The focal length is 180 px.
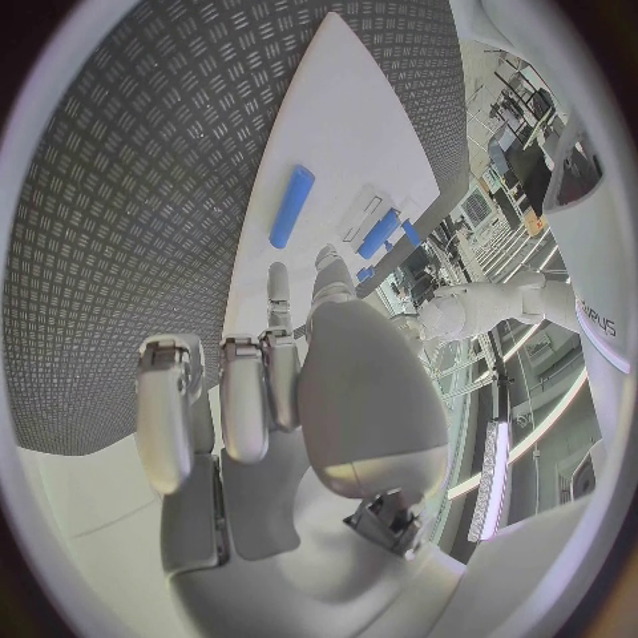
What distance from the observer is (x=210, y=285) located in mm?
143

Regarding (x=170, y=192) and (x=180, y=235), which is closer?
(x=170, y=192)

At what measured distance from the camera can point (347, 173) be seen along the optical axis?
129 mm

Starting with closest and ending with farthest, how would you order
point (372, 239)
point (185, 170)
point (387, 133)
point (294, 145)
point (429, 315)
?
point (185, 170), point (294, 145), point (387, 133), point (372, 239), point (429, 315)

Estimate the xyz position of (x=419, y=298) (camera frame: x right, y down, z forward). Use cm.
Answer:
(105.7, -15.9, 158.8)

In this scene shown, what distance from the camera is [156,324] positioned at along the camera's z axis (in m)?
0.126

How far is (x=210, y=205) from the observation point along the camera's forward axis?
3.53 inches

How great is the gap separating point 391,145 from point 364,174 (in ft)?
0.113

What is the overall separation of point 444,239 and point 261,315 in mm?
833

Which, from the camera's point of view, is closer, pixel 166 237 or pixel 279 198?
pixel 166 237

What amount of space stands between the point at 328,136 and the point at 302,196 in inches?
1.52

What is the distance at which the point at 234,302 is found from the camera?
7.44 inches

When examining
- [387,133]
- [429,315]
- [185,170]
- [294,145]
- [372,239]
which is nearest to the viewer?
[185,170]

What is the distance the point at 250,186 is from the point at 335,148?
0.063 m

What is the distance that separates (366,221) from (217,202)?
15.6cm

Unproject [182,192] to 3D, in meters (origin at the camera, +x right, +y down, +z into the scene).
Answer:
(-0.069, -0.054, 0.072)

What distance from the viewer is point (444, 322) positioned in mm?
343

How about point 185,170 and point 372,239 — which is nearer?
point 185,170

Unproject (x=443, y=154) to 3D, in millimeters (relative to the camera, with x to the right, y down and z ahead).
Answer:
(190, -191, 177)

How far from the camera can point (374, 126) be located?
10.0 cm

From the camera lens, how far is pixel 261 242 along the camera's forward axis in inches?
5.58

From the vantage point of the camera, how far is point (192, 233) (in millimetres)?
94
